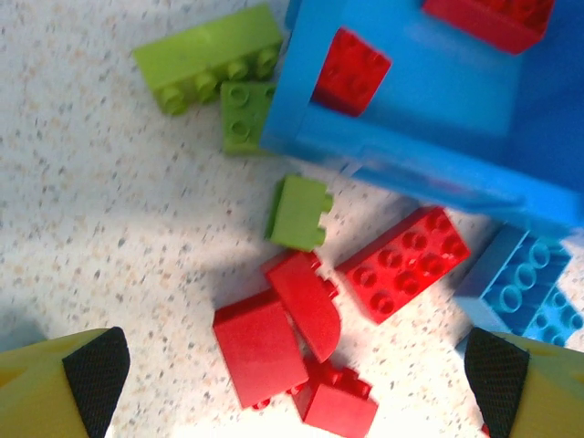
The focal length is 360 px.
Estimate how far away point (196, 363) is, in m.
0.176
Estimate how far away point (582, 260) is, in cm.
22.0
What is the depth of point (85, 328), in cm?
16.8
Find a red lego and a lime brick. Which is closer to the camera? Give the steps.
Red lego: at (416, 251), depth ~ 17.8 cm
Lime brick: at (185, 66), depth ~ 15.1 cm
Compare the depths: 15.1 < 17.8
Answer: lime brick
